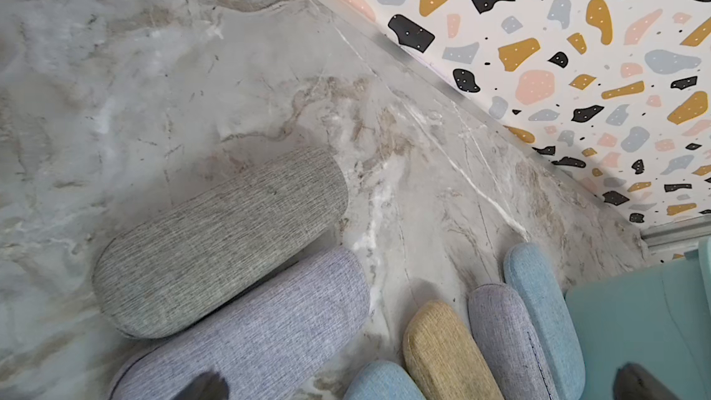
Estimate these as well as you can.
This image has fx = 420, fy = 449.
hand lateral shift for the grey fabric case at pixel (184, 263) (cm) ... left: 12
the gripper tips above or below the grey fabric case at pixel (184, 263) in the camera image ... below
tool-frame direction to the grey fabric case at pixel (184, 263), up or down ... down
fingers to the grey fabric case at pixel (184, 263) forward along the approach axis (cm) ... 11
